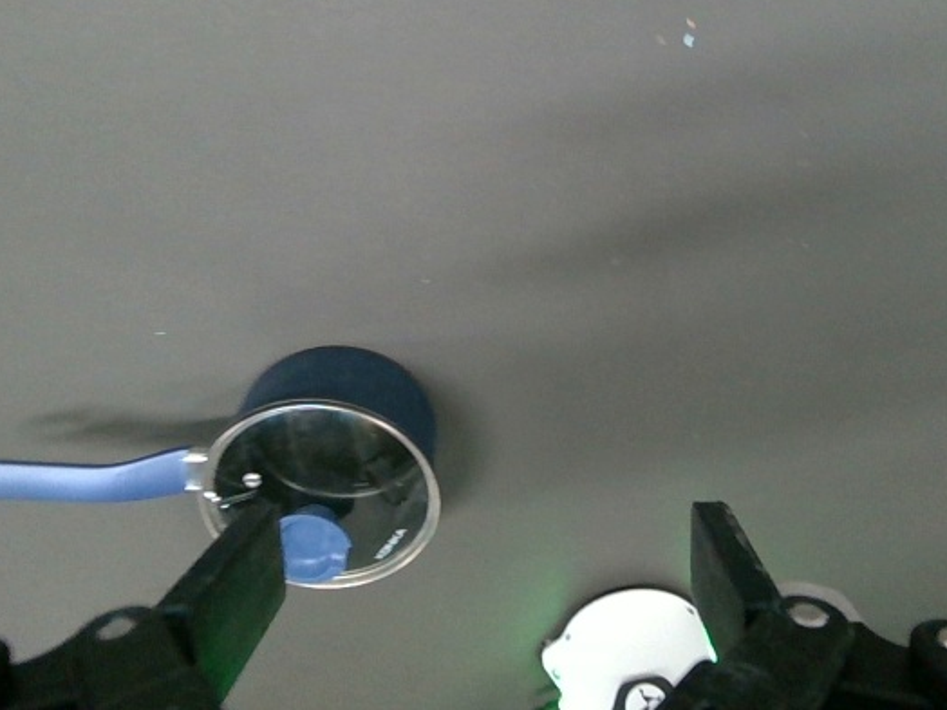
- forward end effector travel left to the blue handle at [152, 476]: 335 mm
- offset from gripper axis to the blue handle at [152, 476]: left 269 mm, then down 108 mm
